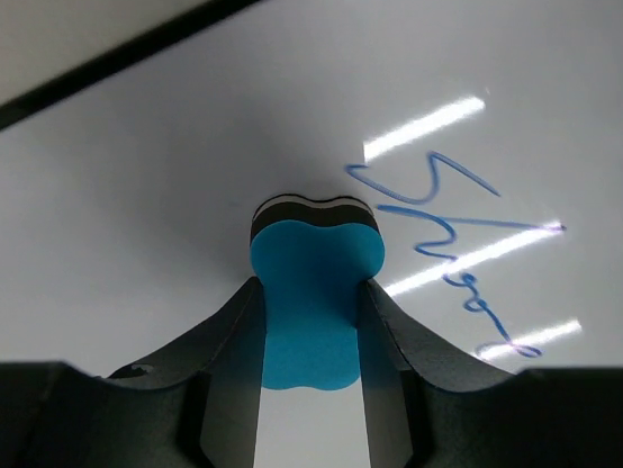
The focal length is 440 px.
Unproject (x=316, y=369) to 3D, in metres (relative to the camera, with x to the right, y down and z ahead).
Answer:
(0.002, 0.047, 0.152)

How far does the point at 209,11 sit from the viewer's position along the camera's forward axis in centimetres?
11.3

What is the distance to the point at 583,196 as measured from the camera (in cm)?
14.6

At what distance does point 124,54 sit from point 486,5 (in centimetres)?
9.7

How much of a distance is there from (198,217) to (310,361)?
0.201ft

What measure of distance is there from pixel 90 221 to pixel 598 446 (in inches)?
5.71

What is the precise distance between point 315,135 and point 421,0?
45 millimetres

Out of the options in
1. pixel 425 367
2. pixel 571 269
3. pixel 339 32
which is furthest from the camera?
pixel 571 269

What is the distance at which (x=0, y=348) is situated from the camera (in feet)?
0.550

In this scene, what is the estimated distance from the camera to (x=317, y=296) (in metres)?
0.136

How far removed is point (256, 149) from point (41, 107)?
0.061m

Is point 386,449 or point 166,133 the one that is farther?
point 166,133

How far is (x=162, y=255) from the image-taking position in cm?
15.0

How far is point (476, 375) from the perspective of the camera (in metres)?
0.069

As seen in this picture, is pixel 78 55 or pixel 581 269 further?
pixel 581 269

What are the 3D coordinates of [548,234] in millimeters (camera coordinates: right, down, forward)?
(84, 0, 154)

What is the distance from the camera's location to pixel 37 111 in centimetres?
12.4

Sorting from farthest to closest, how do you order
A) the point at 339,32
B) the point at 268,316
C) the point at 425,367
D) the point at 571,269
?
the point at 571,269, the point at 268,316, the point at 339,32, the point at 425,367

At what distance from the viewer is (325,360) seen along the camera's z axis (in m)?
0.150

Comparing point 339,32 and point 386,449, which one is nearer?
point 386,449

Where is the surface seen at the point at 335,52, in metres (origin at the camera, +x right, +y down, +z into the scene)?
(0.007, -0.049, 0.119)

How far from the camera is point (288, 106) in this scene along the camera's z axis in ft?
0.414

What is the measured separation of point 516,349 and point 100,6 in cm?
19.0
